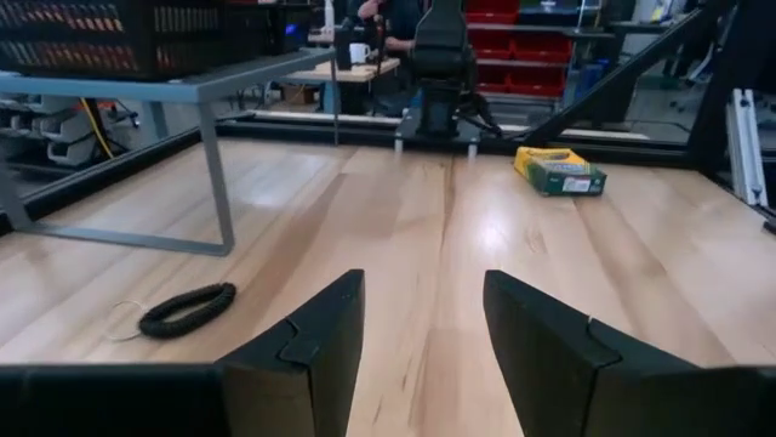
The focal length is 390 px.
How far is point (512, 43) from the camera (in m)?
3.597
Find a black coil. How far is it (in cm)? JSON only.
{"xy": [216, 295], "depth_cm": 27.5}
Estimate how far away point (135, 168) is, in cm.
48.7
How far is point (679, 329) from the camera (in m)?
0.257
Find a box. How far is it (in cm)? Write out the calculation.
Location: (561, 175)
Opposite edges: (516, 170), (605, 175)
Apparent size = √((605 − 516)² + (175 − 170)²) = 89 px
Physical size ≈ 10.4 cm
Depth = focal length × physical size / apparent size = 390 × 10.4 / 89 = 45.6 cm
